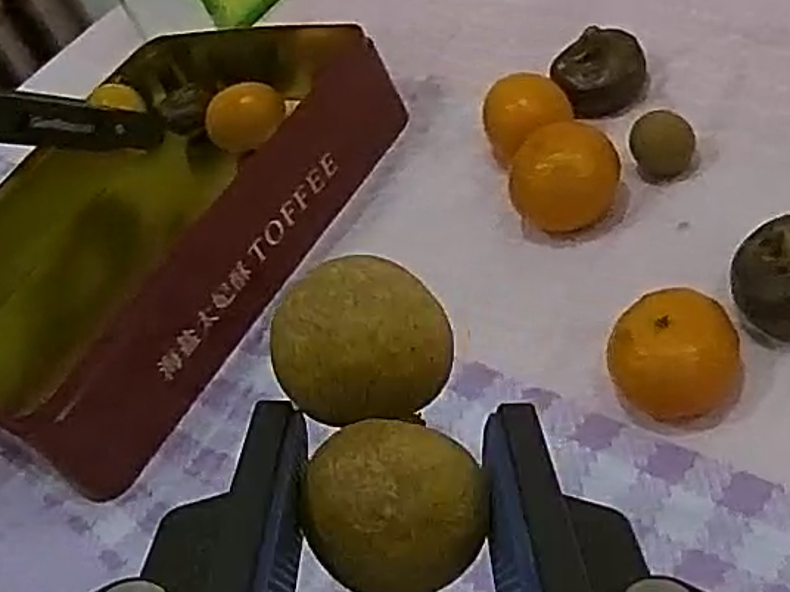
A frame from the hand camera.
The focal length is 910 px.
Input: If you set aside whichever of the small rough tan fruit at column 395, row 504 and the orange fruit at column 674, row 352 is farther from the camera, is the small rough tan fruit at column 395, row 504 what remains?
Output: Yes
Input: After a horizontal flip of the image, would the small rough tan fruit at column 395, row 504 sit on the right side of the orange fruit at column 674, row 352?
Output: Yes
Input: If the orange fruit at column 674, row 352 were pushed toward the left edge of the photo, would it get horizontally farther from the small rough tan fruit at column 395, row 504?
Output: No
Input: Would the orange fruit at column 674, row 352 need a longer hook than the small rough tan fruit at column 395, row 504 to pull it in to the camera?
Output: Yes
